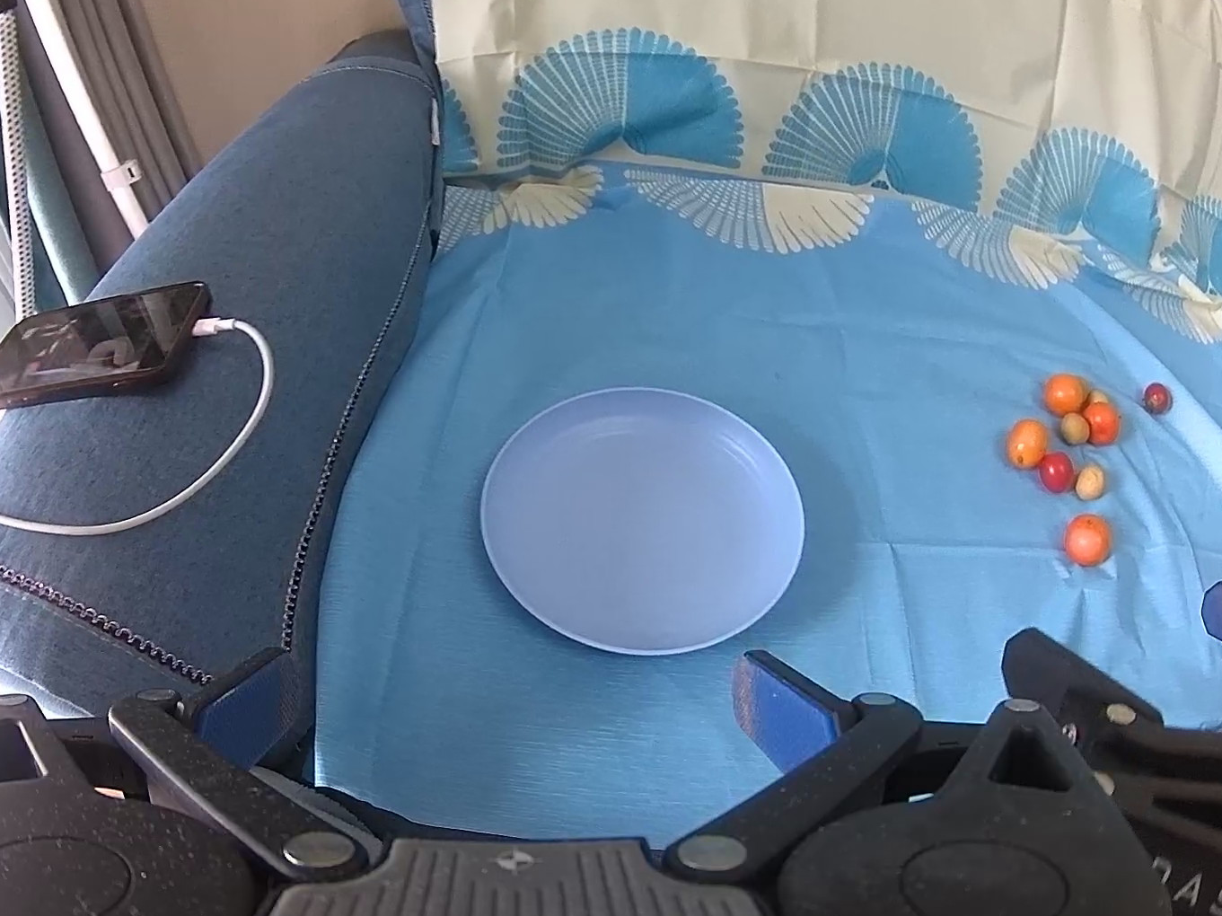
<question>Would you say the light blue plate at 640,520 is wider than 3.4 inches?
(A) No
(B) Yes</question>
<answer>B</answer>
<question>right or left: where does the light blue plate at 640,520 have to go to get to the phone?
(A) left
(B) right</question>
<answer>A</answer>
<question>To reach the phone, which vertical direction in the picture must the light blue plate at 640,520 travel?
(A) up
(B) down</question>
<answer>A</answer>
